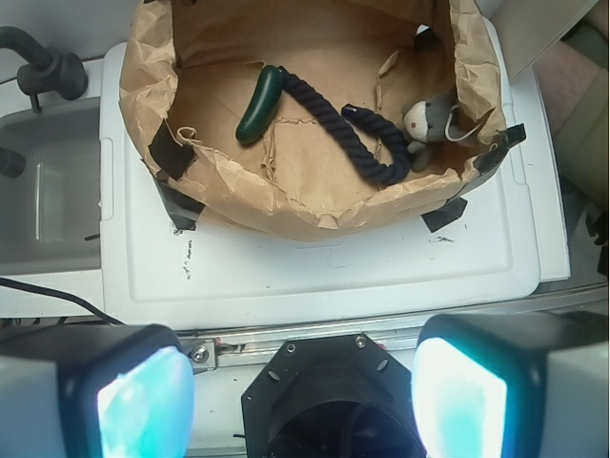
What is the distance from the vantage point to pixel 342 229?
0.578ft

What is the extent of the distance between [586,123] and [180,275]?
2.009 feet

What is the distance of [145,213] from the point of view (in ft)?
0.966

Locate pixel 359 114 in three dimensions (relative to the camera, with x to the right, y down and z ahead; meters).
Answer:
(0.064, -0.109, 0.284)

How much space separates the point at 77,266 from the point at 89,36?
235mm

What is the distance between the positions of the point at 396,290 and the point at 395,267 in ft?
0.067

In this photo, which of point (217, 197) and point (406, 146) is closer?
point (217, 197)

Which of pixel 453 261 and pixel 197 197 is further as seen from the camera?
pixel 453 261

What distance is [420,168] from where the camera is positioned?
0.282 metres

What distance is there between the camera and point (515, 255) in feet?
0.921

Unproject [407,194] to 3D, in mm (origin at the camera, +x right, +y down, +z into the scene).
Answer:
(64, -21, 170)

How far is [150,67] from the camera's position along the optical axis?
196 millimetres

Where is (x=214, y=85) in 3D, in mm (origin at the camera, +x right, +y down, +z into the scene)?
(-72, -143, 299)

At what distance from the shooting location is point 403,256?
28.3 cm

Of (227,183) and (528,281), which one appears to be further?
(528,281)

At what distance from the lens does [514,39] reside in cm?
27.6

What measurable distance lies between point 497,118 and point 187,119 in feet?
0.837

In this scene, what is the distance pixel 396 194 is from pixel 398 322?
0.500 feet

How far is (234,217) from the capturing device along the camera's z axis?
0.621 ft

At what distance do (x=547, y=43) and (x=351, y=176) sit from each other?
20.2 cm

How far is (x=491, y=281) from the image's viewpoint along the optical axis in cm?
27.9
